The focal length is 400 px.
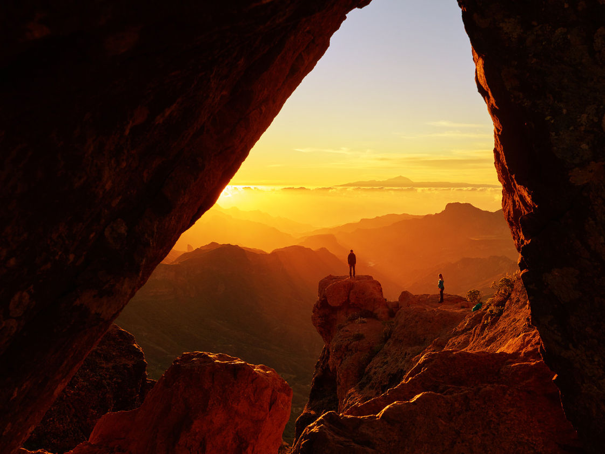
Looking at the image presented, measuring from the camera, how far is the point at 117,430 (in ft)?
50.7

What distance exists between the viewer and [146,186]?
10.6m

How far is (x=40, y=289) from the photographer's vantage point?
8778 millimetres

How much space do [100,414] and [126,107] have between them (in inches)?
720

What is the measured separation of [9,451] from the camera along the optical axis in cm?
1018

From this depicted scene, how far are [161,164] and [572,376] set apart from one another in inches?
419

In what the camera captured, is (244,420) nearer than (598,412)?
No

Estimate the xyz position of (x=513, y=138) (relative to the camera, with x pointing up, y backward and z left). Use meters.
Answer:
(1.99, -9.07, -4.74)

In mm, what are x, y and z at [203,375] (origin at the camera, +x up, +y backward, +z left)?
(-5917, -15872, 3955)

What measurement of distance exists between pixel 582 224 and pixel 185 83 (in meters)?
8.93

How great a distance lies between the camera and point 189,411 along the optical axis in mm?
15055

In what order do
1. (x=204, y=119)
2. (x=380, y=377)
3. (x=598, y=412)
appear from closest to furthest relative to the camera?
(x=598, y=412) → (x=204, y=119) → (x=380, y=377)

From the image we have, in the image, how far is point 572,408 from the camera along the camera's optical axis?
8102mm

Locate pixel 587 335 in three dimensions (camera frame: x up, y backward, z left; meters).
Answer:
(-2.13, -7.97, -5.60)

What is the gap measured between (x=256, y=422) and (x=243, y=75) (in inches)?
514

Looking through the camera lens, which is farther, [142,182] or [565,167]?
[142,182]

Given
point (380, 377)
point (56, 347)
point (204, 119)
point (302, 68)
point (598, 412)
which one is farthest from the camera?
point (380, 377)

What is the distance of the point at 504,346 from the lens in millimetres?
11931

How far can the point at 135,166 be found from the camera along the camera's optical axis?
9781mm

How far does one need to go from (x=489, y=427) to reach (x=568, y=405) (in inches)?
62.5

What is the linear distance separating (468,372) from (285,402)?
938 centimetres

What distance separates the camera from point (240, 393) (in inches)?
625
